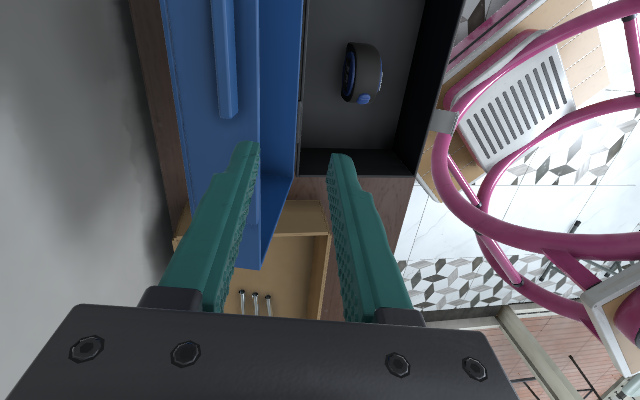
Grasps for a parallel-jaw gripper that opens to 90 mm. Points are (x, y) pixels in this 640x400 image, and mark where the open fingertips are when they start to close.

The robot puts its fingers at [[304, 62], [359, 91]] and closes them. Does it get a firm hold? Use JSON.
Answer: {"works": false, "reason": "finger_hits_object"}

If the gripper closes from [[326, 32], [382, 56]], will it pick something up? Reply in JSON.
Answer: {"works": false, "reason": "slips"}

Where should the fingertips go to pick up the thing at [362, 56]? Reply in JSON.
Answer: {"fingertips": [[351, 38], [369, 107]]}

